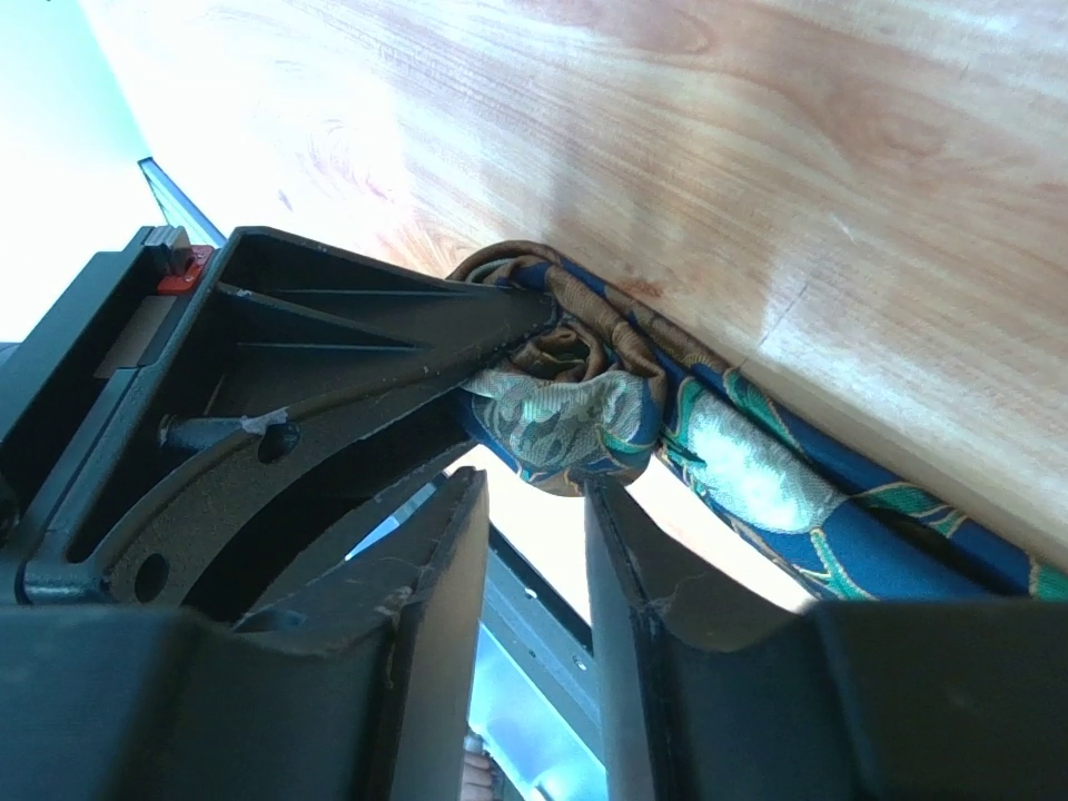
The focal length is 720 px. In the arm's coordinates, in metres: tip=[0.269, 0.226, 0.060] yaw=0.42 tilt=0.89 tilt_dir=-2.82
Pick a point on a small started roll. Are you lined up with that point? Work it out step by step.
Small started roll: pixel (566, 409)
Going straight down, the gripper lands at: (633, 413)
Error right in the image ≈ -0.010 m
Error up in the image ≈ 0.000 m
Image right, in the arm's axes = (cos(yaw), sin(yaw)) = (cos(0.42), sin(0.42)) = (0.913, 0.408)
Image up, in the arm's axes = (-sin(yaw), cos(yaw)) = (-0.408, 0.913)
Move = error right * image right + error up * image up = -0.010 * (0.913, 0.408) + 0.000 * (-0.408, 0.913) = (-0.009, -0.004) m
Target = tip + move = (0.269, 0.226) + (-0.009, -0.004) = (0.260, 0.222) m
Distance to move = sqrt((-0.009)^2 + (-0.004)^2) = 0.010 m
Lined up (within 0.02 m)? 0.010 < 0.02, so yes
